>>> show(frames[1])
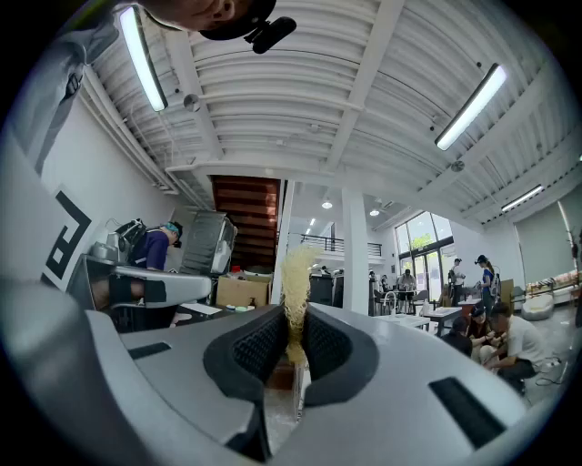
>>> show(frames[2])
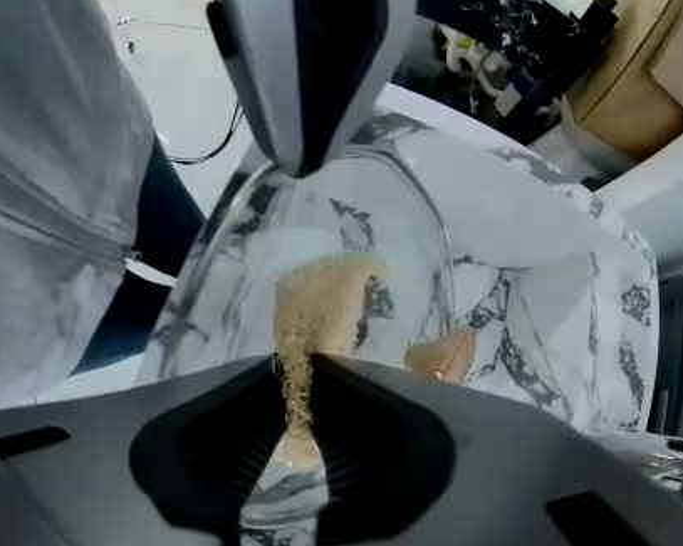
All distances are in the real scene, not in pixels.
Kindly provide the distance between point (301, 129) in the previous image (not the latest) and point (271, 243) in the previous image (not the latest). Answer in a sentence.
That's roughly 250 cm.

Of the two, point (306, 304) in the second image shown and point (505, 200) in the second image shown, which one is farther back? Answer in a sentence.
Point (505, 200) in the second image shown is more distant.

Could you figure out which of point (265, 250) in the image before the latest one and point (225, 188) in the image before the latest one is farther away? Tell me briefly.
Point (265, 250) in the image before the latest one.

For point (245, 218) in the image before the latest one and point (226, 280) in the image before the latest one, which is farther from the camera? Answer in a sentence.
Point (245, 218) in the image before the latest one is more distant.

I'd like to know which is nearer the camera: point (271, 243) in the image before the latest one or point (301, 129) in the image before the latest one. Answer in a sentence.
Point (301, 129) in the image before the latest one sits closer.

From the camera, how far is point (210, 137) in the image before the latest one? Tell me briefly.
Roughly 163 cm from the viewpoint.

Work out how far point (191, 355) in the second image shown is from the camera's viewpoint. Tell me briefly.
Looks like 11 cm.

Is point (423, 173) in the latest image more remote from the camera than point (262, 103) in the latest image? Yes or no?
yes

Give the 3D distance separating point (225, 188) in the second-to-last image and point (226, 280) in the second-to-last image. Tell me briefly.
Around 206 cm.

